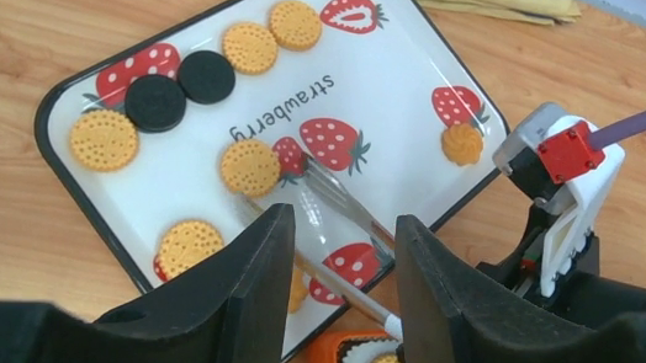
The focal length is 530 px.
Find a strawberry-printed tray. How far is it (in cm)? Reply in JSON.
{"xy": [355, 101], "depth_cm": 48.8}
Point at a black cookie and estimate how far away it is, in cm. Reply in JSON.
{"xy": [206, 70], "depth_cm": 43.8}
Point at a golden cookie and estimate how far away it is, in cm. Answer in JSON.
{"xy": [105, 135], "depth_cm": 39.6}
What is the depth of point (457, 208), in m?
0.477
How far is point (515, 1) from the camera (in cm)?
55.6
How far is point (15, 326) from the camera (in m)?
0.033
